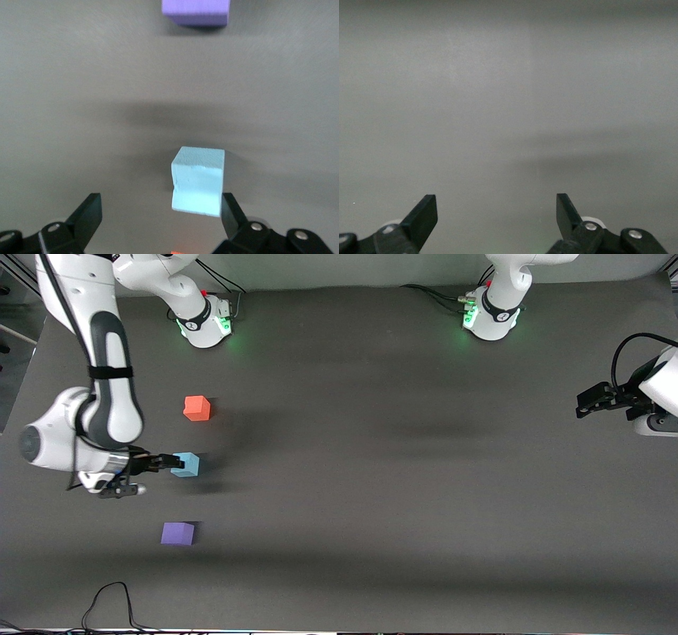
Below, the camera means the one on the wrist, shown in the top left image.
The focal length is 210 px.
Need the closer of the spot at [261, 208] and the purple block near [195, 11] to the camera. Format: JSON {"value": "purple block near [195, 11]"}
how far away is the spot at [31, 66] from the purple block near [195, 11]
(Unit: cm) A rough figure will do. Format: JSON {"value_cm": 28}
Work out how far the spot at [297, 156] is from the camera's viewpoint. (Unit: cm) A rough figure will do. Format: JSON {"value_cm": 26}
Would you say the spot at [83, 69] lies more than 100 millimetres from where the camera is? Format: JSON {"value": true}
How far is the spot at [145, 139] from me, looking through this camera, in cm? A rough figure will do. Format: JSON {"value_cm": 30}
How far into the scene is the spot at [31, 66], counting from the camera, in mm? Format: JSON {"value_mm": 321}
